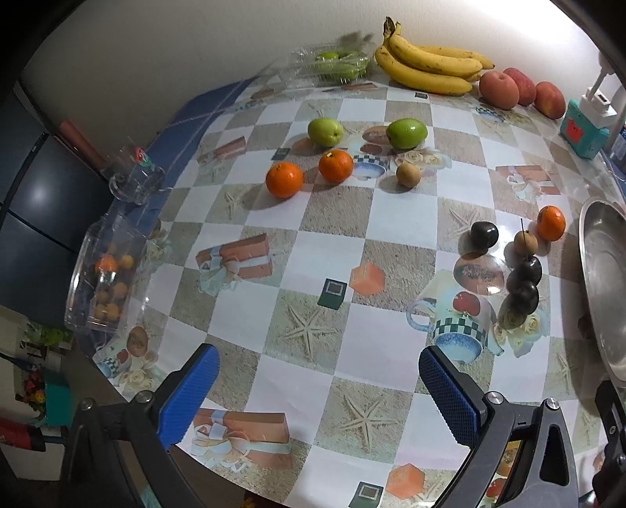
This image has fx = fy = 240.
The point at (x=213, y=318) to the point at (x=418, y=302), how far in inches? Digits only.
7.6

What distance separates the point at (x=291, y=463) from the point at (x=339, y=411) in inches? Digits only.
2.6

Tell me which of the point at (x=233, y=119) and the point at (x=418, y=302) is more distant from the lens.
point at (x=233, y=119)

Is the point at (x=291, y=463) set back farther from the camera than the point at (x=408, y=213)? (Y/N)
N.

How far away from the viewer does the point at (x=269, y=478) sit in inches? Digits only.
6.0

